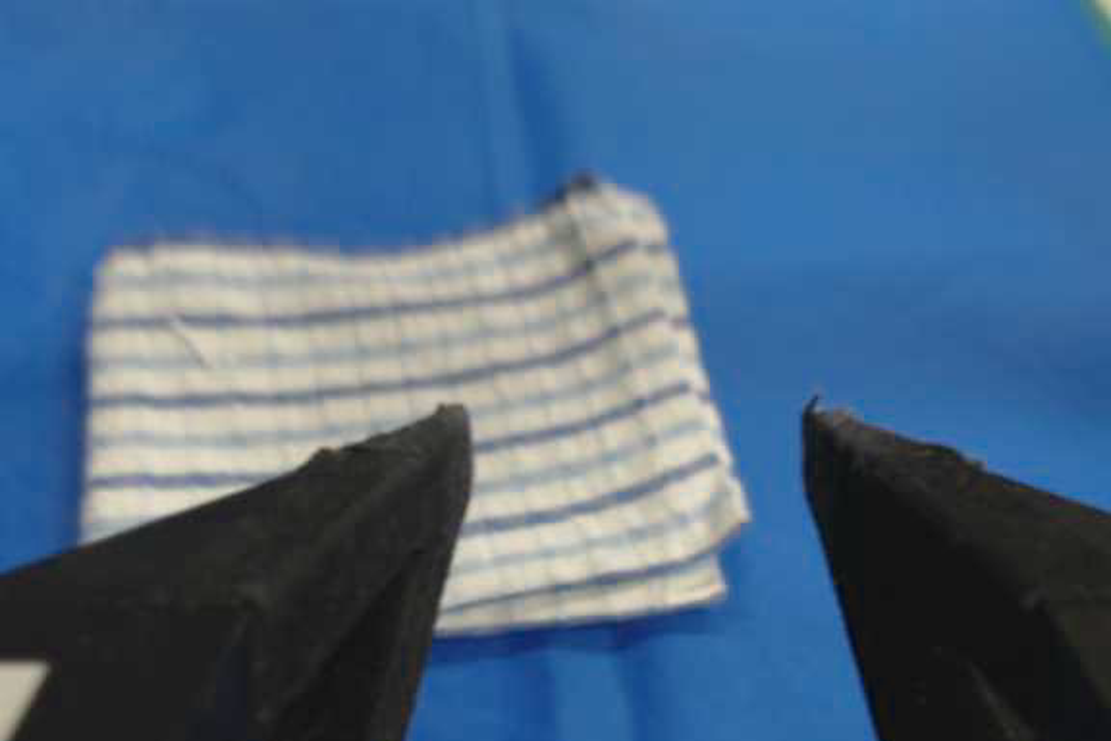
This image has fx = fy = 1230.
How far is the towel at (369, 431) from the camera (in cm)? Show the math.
True size ≈ 18.4 cm
Edges: (85, 470), (706, 385)
Size in pixels = √((706 − 85)² + (470 − 385)²) = 627 px
Distance from the camera = focal length × true size ÷ size in pixels = 1230 × 18.4 ÷ 627 = 36.1 cm
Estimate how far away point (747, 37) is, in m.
0.488
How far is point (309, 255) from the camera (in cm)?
40.8
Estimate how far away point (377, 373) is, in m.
0.384
